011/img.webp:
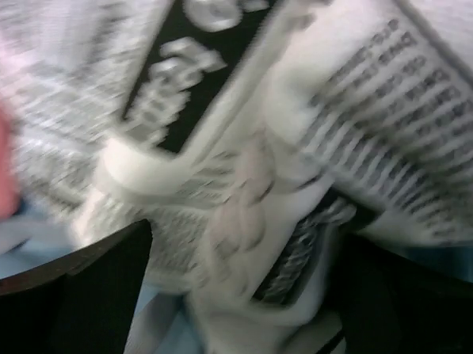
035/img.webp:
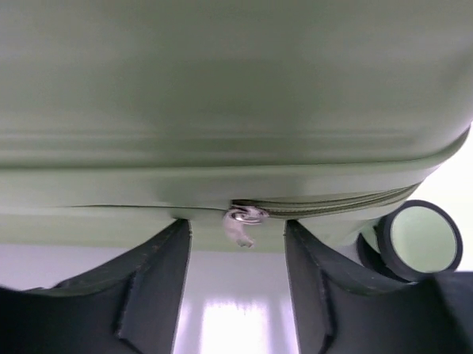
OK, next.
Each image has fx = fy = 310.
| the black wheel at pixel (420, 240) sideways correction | 12 centimetres right |
